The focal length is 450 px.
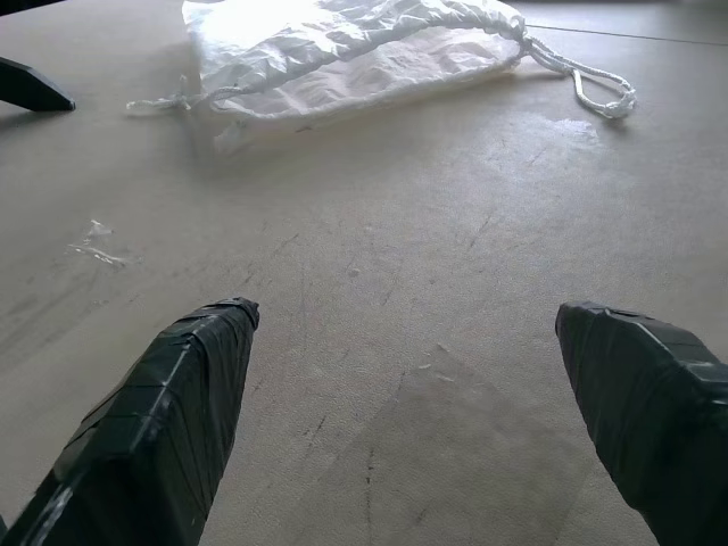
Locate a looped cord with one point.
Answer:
(592, 85)

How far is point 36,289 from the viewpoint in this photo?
0.180 metres

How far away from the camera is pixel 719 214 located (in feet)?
0.555

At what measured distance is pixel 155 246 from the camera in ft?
0.625

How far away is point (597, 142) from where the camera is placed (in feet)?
0.685

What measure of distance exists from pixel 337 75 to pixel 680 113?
175 millimetres

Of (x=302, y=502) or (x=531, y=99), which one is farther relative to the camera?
(x=531, y=99)

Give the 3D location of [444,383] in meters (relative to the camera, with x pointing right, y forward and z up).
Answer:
(0.025, 0.131, -0.033)

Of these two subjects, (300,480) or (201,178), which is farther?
(201,178)

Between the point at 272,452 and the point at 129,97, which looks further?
the point at 129,97

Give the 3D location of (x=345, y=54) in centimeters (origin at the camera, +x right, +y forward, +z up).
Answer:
(-0.7, 24.1, 11.8)

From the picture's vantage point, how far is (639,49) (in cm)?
27.2

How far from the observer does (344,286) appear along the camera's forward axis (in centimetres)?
16.3

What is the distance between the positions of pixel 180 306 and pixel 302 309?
0.153ft

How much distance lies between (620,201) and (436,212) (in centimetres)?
7.3

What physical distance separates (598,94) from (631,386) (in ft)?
0.713

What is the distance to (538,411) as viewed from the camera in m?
0.121

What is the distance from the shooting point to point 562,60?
261mm
